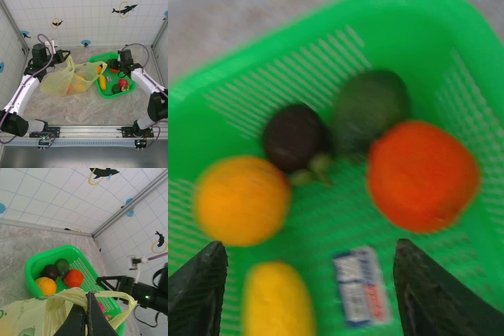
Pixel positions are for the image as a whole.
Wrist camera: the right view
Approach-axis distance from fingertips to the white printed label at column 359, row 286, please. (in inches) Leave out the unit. 4.0
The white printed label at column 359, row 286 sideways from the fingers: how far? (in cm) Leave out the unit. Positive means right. 4.0
